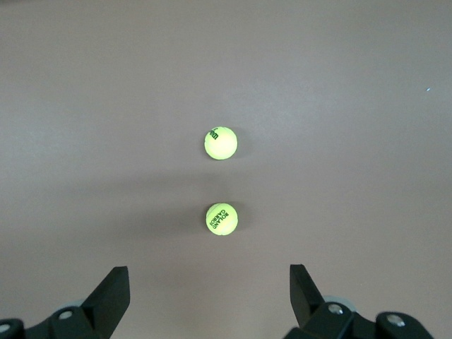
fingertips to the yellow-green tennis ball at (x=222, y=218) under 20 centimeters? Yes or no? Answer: No
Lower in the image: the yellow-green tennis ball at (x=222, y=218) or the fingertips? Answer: The fingertips
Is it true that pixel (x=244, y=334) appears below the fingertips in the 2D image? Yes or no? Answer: Yes
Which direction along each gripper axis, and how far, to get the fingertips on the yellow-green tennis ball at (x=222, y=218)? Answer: Right: 0.3 centimeters / down: 8.4 centimeters / forward: 38.8 centimeters
